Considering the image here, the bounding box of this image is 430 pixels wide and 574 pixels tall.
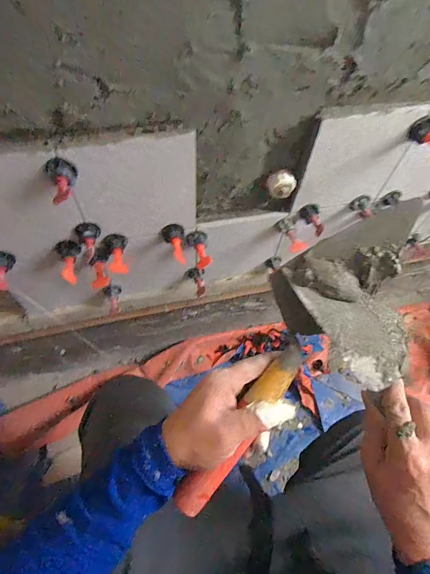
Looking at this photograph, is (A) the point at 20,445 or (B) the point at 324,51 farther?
(A) the point at 20,445

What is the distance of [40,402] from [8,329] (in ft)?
1.044

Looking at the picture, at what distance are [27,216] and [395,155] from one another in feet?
1.658

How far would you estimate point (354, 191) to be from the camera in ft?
1.637

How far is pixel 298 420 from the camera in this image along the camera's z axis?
0.850 metres

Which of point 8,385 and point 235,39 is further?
point 8,385

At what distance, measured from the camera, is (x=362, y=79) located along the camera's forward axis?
362mm

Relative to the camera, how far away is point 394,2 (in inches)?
12.07

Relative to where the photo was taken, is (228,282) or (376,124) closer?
(376,124)

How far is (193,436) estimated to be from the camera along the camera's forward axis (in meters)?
0.275

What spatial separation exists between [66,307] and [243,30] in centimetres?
47.5

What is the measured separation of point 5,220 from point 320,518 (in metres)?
0.572

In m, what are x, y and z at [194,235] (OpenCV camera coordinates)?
(-0.032, -0.078, 0.480)

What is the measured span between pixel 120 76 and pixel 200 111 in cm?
8.5

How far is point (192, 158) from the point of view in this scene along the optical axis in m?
0.377

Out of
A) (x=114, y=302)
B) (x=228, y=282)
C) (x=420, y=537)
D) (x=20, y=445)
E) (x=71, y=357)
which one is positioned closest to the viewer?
(x=420, y=537)

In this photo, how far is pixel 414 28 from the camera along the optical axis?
332 millimetres

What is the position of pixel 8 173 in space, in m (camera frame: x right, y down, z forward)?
(-0.220, -0.121, 0.332)

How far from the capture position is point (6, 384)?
0.795 meters

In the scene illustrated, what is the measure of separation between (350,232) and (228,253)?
0.262m

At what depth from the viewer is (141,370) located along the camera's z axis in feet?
2.797

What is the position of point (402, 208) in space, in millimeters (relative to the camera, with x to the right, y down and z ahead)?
(170, -71, 291)

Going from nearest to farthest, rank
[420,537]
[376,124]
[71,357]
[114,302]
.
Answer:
[420,537] → [376,124] → [114,302] → [71,357]
